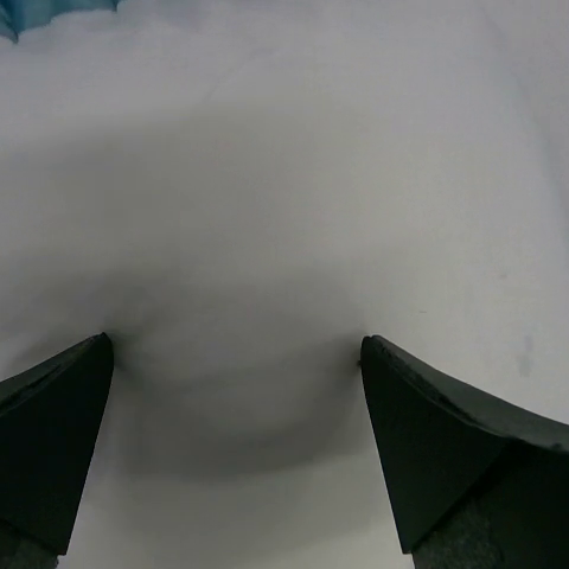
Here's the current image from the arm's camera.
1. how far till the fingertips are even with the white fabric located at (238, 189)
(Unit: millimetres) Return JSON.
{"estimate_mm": 45}
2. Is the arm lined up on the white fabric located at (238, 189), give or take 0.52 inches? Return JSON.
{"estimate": false}
